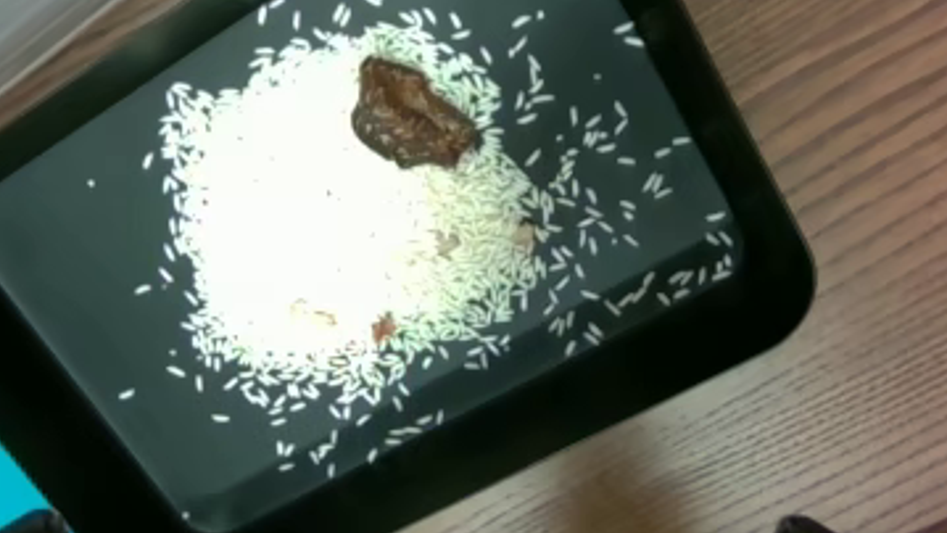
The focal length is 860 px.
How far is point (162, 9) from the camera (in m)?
0.29
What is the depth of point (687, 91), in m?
0.28
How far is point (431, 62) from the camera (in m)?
0.29
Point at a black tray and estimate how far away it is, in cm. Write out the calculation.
Position in the image: (14, 251)
Edge pixels: (30, 471), (692, 29)
Span in the image = sqrt((692 - 30)**2 + (471 - 29)**2) = 796 px
Actual span ~ 27.9 cm
Depth = focal length * actual span / span in the image = 860 * 27.9 / 796 = 30.1 cm
